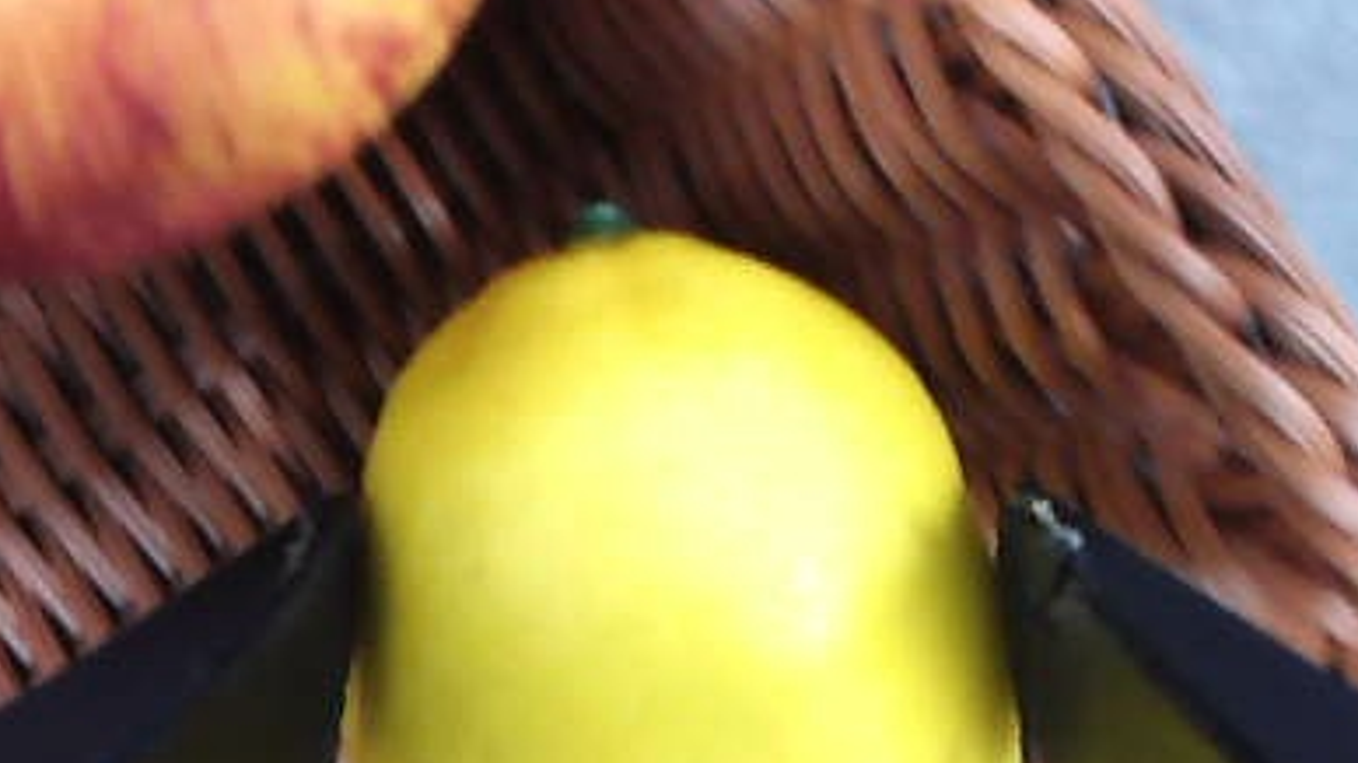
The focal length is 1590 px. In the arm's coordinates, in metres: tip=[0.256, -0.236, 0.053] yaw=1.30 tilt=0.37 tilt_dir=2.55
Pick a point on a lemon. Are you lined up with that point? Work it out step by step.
Lemon: pixel (677, 656)
Where the gripper would land: (683, 544)
Offset right in the picture ≈ -0.004 m
Offset up in the picture ≈ -0.002 m
Picture right, in the arm's axes = (cos(yaw), sin(yaw)) = (cos(1.30), sin(1.30)) = (0.267, 0.964)
Picture up, in the arm's axes = (-sin(yaw), cos(yaw)) = (-0.964, 0.267)
Move = offset right * picture right + offset up * picture up = -0.004 * (0.267, 0.964) + (-0.002) * (-0.964, 0.267) = (0.001, -0.004) m
New position = tip + move = (0.256, -0.236) + (0.001, -0.004) = (0.257, -0.240) m
Length of the move = sqrt(0.001^2 + (-0.004)^2) = 0.004 m
Lined up (within 0.02 m)? 0.004 < 0.02, so yes
